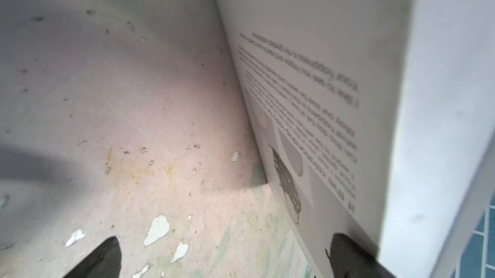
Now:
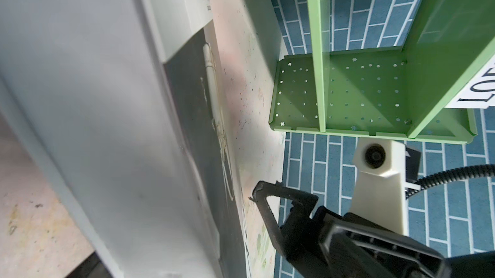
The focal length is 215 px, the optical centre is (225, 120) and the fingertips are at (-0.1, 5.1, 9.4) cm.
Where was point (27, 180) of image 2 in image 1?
[118, 126]
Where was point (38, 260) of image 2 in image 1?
[126, 200]
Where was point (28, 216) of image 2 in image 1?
[119, 160]
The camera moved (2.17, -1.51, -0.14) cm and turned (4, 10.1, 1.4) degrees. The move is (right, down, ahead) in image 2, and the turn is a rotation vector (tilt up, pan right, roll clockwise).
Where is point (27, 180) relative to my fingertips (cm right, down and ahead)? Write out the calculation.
Match in image 1: (118, 126)
Lens distortion: small
Corrected for the turn = (118, 126) rotated by (-4, -10.1, -1.4) degrees = (65, 146)
Shift in x = 65 - 27 = 38 px
Pixels from centre = 65 - 225 = -160 px
Depth = (focal length * move right - pixels from centre * move ahead) / shift = (215 * 2.17 - (-160) * (-0.14)) / 38 = (466.55 - 22.4) / 38 = 444.15 / 38 = 11.7 cm
Right of the camera: about -10.8 cm
Down from the camera: about 3.0 cm
From the fingertips = (right, down, depth) - fingertips = (-10.8, 3.0, 11.7) - (-0.1, 5.1, 9.4) = (-10.7, -2.1, 2.3) cm
Between the fingers? no
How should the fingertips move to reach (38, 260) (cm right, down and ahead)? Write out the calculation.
Match in image 1: (126, 200)
Lens distortion: small
Corrected for the turn = (126, 200) rotated by (-4, -10.1, -1.4) degrees = (74, 231)
Shift in x = 74 - 38 = 36 px
Pixels from centre = 74 - 225 = -151 px
Depth = (focal length * move right - pixels from centre * move ahead) / shift = (215 * 2.17 - (-151) * (-0.14)) / 36 = (466.55 - 21.14) / 36 = 445.41 / 36 = 12.4 cm
Right of the camera: about -10.8 cm
Down from the camera: about 7.5 cm
From the fingertips = (right, down, depth) - fingertips = (-10.8, 7.5, 12.4) - (-0.1, 5.1, 9.4) = (-10.7, 2.4, 3.0) cm
Between the fingers? no
